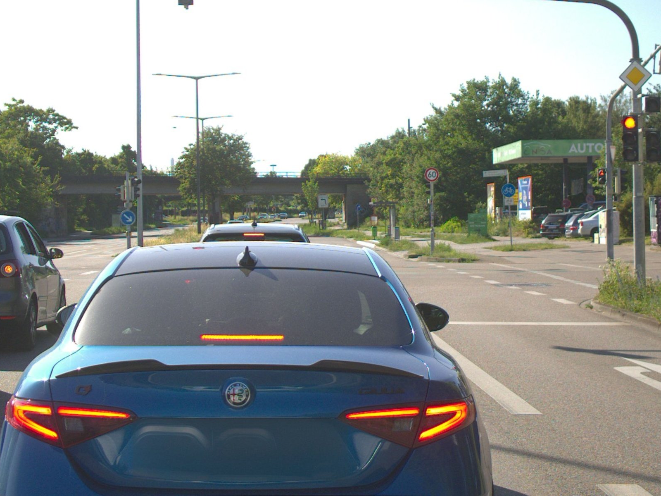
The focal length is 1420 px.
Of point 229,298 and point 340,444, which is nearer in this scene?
point 340,444

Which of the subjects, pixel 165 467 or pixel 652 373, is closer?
pixel 165 467

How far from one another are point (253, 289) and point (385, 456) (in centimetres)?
75

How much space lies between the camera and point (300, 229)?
15827 mm

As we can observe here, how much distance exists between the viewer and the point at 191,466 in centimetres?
458

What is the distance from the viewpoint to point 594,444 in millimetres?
9847

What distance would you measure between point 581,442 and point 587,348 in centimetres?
773

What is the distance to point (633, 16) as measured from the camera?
24.7 metres

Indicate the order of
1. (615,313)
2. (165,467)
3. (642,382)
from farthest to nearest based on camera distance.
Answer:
(615,313) → (642,382) → (165,467)

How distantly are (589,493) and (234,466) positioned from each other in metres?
3.95

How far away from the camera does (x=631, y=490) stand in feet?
27.1

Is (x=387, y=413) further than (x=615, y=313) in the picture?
No

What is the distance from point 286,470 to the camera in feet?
15.1

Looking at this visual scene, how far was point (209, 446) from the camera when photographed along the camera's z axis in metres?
4.50

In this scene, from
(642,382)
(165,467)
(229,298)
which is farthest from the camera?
(642,382)

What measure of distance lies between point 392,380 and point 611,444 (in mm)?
5561

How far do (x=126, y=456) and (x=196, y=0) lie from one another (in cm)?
2040

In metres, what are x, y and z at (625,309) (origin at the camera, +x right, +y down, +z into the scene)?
(4.77, 0.99, 23.04)

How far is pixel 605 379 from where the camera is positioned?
14.1 m

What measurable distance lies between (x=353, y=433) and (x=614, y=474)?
4.56 meters

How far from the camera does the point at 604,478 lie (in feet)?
27.9

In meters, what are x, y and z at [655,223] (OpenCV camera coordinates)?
(14.33, -1.08, 62.64)

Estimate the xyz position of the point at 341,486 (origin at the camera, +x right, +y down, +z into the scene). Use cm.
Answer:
(3, 77, 462)
